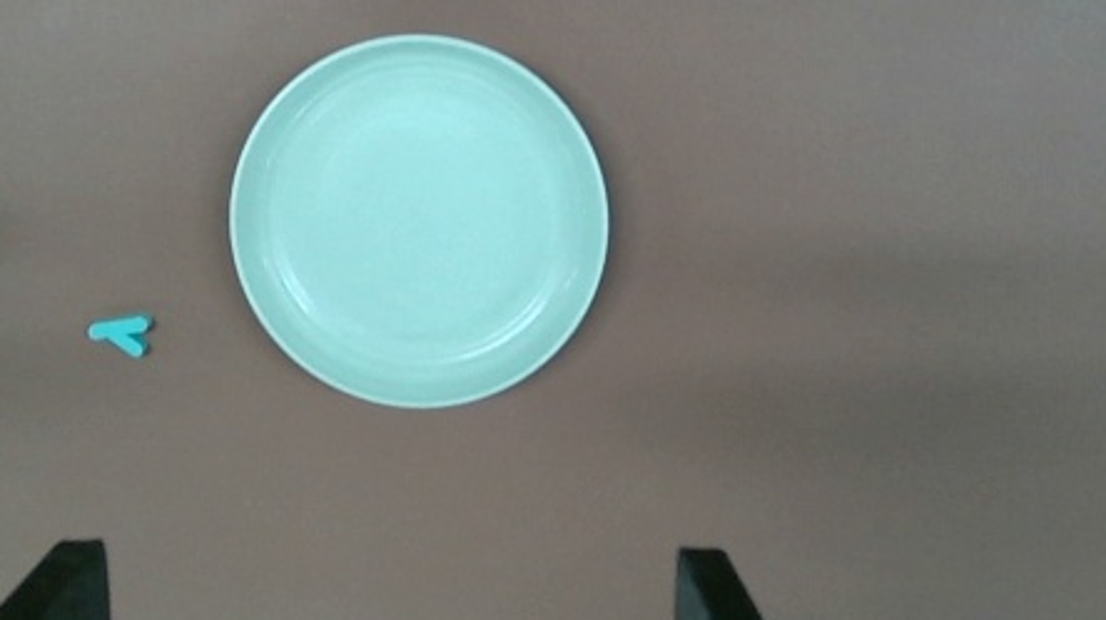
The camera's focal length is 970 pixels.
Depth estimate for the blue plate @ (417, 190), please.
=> 20.6 inches
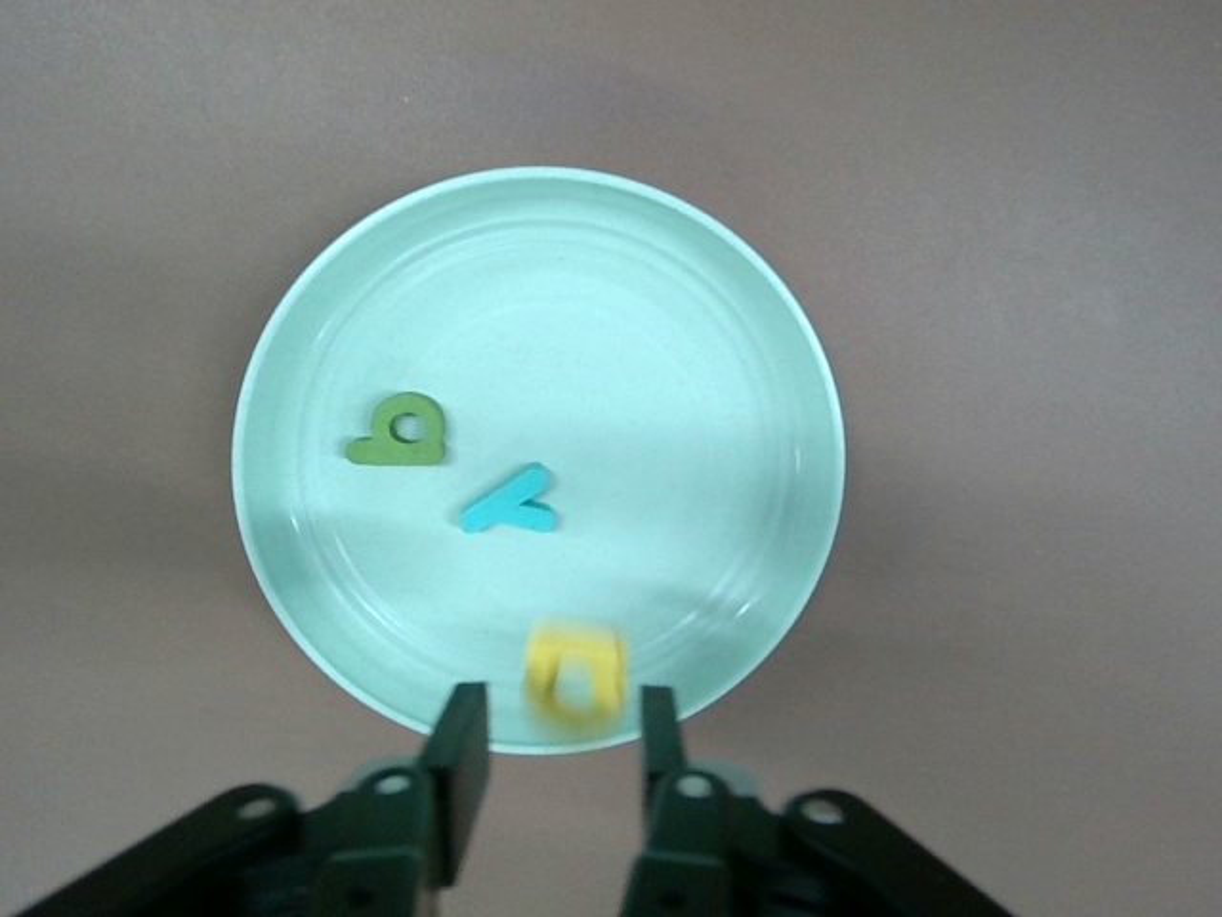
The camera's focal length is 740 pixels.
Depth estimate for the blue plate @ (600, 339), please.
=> 9.9 inches
